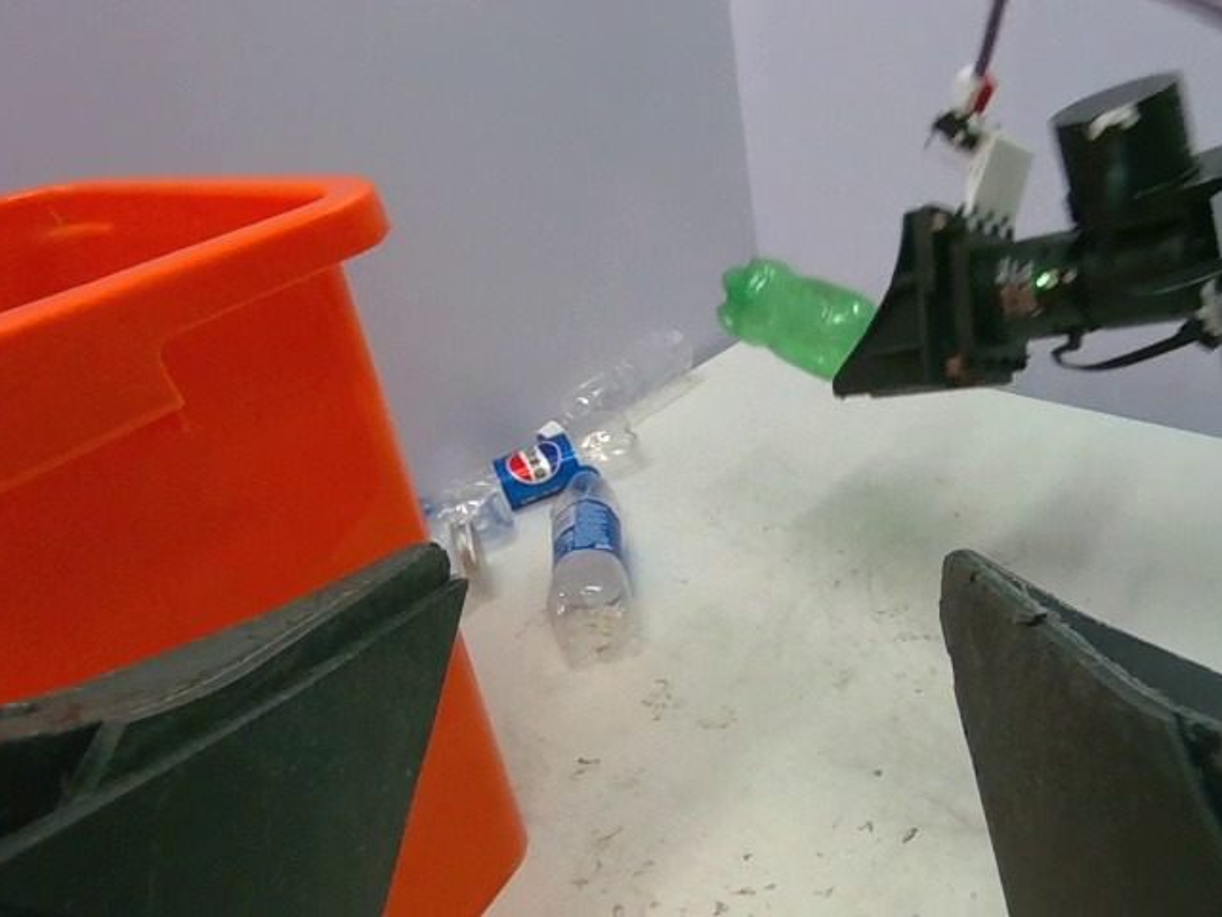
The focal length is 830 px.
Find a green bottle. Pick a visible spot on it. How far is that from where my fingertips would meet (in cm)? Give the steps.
Where the fingertips would meet: at (692, 563), depth: about 14.9 cm
Green bottle: at (789, 314), depth: about 55.5 cm
Ahead = object depth - fingertip depth = 55.5 - 14.9 = 40.6 cm
Right of the fingertips: about 5.1 cm
Down from the fingertips: about -12.1 cm
Total distance = sqrt(ahead^2 + right^2 + down^2) = sqrt(40.6^2 + 5.1^2 + (-12.1)^2) = 42.7 cm
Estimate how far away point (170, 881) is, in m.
0.074
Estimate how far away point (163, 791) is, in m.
0.073
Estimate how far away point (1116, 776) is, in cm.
8.0
